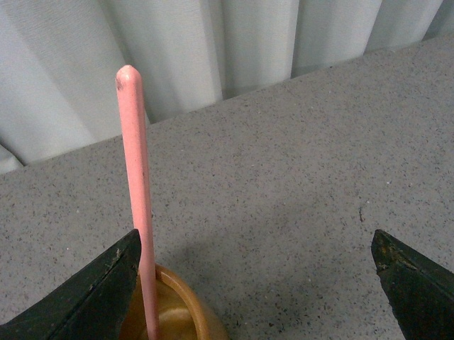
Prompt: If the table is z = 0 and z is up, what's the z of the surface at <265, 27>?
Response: 69 mm

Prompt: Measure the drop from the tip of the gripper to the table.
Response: 168 mm

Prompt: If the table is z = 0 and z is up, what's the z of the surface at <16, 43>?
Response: 138 mm

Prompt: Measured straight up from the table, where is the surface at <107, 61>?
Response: 95 mm

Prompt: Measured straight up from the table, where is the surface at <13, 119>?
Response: 53 mm

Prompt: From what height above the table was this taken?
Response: 264 mm

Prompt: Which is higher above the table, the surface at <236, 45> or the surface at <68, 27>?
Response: The surface at <68, 27>

